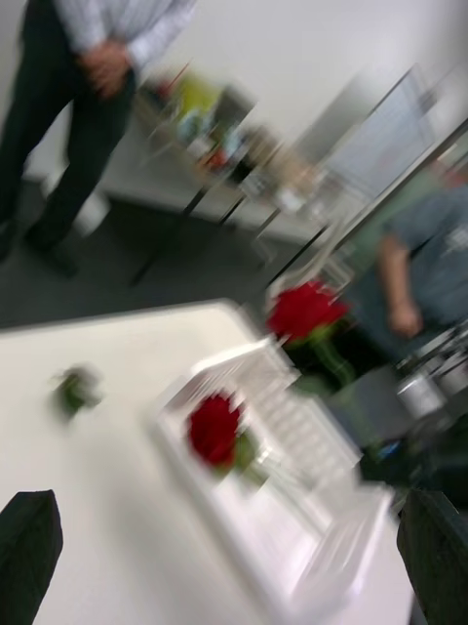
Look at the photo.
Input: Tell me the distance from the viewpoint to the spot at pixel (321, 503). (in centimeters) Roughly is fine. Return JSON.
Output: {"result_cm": 71}
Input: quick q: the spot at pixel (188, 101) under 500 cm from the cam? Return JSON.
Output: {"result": true}
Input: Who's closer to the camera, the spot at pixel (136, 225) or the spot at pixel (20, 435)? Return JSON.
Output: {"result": "spot at pixel (20, 435)"}
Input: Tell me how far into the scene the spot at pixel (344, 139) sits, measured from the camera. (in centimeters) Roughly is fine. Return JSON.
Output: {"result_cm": 313}
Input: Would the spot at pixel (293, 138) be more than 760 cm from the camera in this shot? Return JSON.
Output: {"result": false}
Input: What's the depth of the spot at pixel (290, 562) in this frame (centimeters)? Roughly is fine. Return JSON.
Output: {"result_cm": 58}
